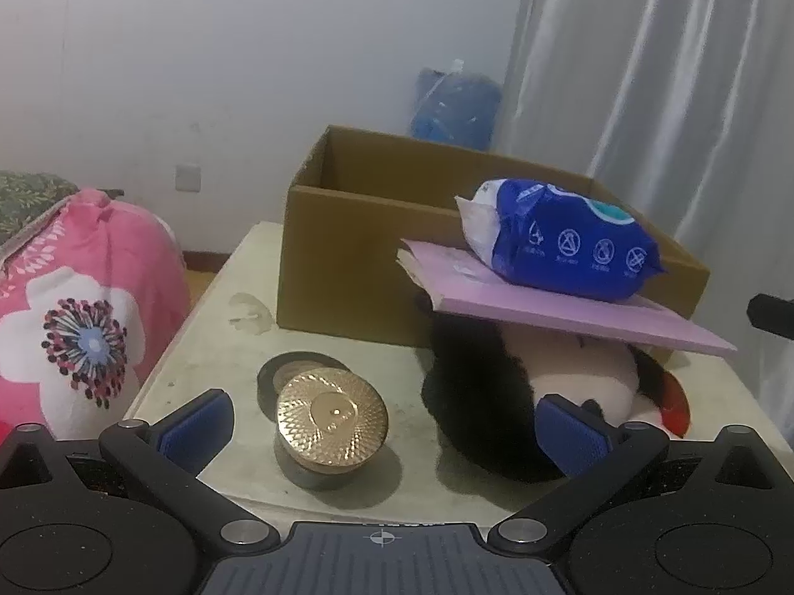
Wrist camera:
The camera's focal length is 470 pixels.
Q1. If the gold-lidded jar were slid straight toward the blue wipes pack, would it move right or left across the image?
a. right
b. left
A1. a

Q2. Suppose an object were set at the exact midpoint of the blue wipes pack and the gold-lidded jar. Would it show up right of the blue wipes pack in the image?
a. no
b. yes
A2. a

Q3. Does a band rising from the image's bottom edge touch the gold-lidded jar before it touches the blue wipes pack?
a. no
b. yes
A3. b

